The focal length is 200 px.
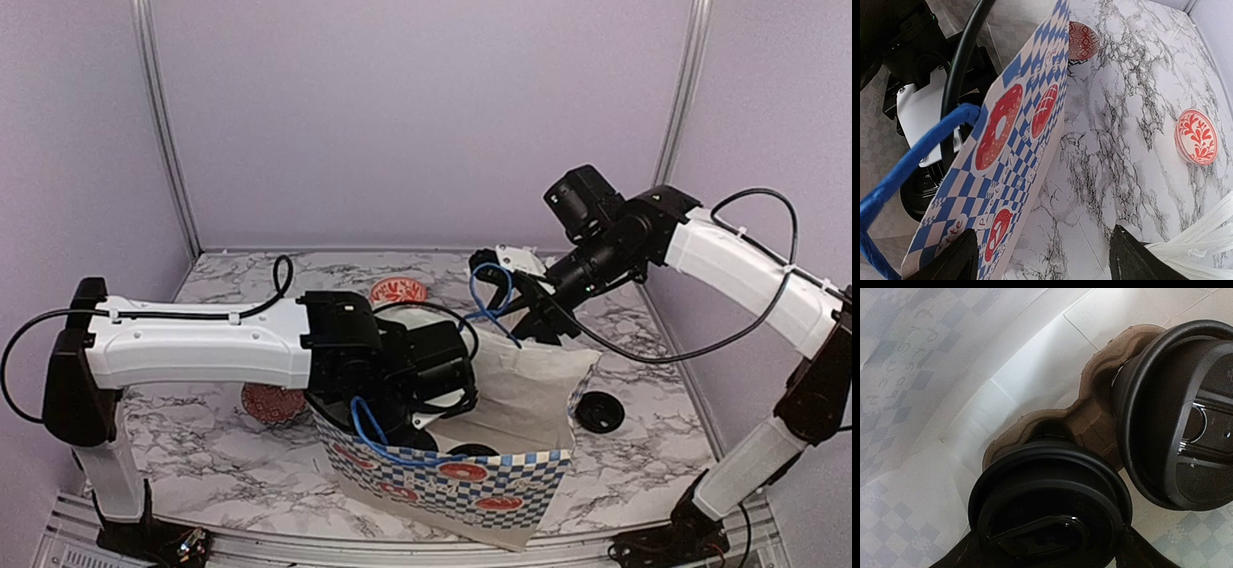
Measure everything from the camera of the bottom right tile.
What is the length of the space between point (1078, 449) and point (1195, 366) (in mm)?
64

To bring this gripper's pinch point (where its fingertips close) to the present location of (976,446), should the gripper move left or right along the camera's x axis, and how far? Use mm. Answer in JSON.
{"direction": "left", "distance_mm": 82}

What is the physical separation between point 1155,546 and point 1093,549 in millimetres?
225

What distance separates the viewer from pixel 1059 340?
179 millimetres

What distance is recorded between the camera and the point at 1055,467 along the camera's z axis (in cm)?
8.2

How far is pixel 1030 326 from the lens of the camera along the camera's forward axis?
0.176 m

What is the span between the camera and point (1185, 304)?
0.155m

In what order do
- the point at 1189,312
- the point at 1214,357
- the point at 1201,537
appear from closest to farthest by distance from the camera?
the point at 1214,357, the point at 1189,312, the point at 1201,537

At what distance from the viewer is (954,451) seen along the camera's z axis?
0.695ft

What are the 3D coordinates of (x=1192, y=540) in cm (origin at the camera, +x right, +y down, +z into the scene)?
(22.1, 16.8, 21.8)

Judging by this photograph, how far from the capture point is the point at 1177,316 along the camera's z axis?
0.524 ft

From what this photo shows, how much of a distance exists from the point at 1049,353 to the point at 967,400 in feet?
0.322

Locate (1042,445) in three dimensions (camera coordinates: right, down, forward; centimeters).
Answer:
(-0.3, 0.6, 8.6)

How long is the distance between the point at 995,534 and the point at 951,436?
0.164 meters

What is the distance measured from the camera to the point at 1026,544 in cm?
7.9

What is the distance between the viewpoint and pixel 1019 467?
3.35 inches

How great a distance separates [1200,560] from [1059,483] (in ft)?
1.192

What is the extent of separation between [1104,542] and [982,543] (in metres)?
0.056

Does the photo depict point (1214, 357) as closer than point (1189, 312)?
Yes

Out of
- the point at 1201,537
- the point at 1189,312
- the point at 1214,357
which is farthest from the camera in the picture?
the point at 1201,537

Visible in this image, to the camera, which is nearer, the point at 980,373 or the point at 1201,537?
the point at 980,373

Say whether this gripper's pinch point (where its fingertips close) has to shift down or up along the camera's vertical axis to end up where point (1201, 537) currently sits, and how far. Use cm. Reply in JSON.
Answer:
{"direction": "down", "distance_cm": 11.3}

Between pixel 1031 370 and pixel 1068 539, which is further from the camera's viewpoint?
pixel 1031 370

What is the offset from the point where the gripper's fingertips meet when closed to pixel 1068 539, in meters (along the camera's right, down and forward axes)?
(0.007, -0.006, -0.015)

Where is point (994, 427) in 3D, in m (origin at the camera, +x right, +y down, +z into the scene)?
(-0.059, -0.005, 0.202)

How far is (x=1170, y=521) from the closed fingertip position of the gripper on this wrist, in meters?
0.213

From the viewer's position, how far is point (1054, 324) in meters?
0.175
